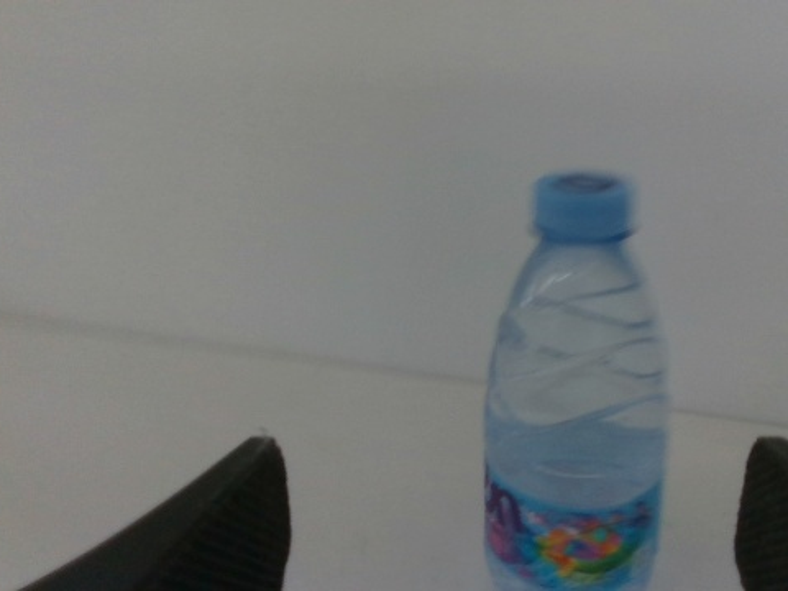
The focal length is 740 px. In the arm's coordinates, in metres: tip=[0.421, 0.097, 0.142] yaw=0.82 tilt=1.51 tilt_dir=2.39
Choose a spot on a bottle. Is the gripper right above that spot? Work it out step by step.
Bottle: pixel (578, 394)
Spot straight below the gripper: below the image
Error right in the image ≈ 0.025 m
Error up in the image ≈ 0.097 m
Image right, in the arm's axes = (cos(yaw), sin(yaw)) = (cos(0.82), sin(0.82)) = (0.682, 0.731)
Image up, in the arm's axes = (-sin(yaw), cos(yaw)) = (-0.731, 0.682)
Move = error right * image right + error up * image up = 0.025 * (0.682, 0.731) + 0.097 * (-0.731, 0.682) = (-0.054, 0.084) m
New position = tip + move = (0.421, 0.097) + (-0.054, 0.084) = (0.367, 0.181) m
Length of the move = sqrt((-0.054)^2 + 0.084^2) = 0.100 m
Lined up (within 0.02 m)? 0.100 >= 0.02, so no
